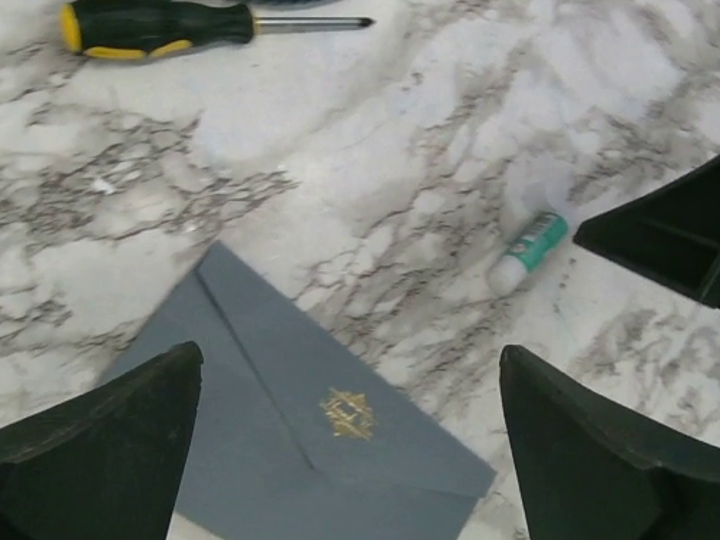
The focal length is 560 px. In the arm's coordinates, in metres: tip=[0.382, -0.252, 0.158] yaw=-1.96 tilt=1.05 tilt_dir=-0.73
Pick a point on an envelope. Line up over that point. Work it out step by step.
Envelope: pixel (317, 467)
Going straight down, the gripper lands at: (212, 348)
Offset right in the picture ≈ 0.057 m
Offset up in the picture ≈ -0.062 m
Picture right, in the arm's axes = (cos(yaw), sin(yaw)) = (cos(-1.96), sin(-1.96)) = (-0.379, -0.925)
Picture up, in the arm's axes = (-sin(yaw), cos(yaw)) = (0.925, -0.379)
Move = offset right · picture right + offset up · picture up = 0.057 · (-0.379, -0.925) + (-0.062) · (0.925, -0.379) = (-0.079, -0.029) m
Target = tip + move = (0.382, -0.252) + (-0.079, -0.029) = (0.303, -0.281) m
Length of the move = √((-0.079)² + (-0.029)²) = 0.084 m
Already lined up (within 0.02 m)? 0.084 ≥ 0.02, so no
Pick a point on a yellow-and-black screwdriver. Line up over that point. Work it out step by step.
Yellow-and-black screwdriver: pixel (114, 28)
Going straight down, the gripper lands at: (212, 348)
Offset right in the picture ≈ -0.052 m
Offset up in the picture ≈ 0.131 m
Picture right, in the arm's axes = (cos(yaw), sin(yaw)) = (cos(-1.96), sin(-1.96)) = (-0.379, -0.925)
Picture up, in the arm's axes = (-sin(yaw), cos(yaw)) = (0.925, -0.379)
Move = offset right · picture right + offset up · picture up = -0.052 · (-0.379, -0.925) + 0.131 · (0.925, -0.379) = (0.141, -0.002) m
Target = tip + move = (0.382, -0.252) + (0.141, -0.002) = (0.523, -0.254) m
Length of the move = √(0.141² + (-0.002)²) = 0.141 m
Already lined up (within 0.02 m)? 0.141 ≥ 0.02, so no
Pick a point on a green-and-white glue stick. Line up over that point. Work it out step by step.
Green-and-white glue stick: pixel (540, 237)
Going straight down, the gripper lands at: (212, 348)
Offset right in the picture ≈ 0.198 m
Offset up in the picture ≈ 0.068 m
Picture right, in the arm's axes = (cos(yaw), sin(yaw)) = (cos(-1.96), sin(-1.96)) = (-0.379, -0.925)
Picture up, in the arm's axes = (-sin(yaw), cos(yaw)) = (0.925, -0.379)
Move = offset right · picture right + offset up · picture up = 0.198 · (-0.379, -0.925) + 0.068 · (0.925, -0.379) = (-0.012, -0.209) m
Target = tip + move = (0.382, -0.252) + (-0.012, -0.209) = (0.370, -0.461) m
Length of the move = √((-0.012)² + (-0.209)²) = 0.209 m
Already lined up (within 0.02 m)? 0.209 ≥ 0.02, so no
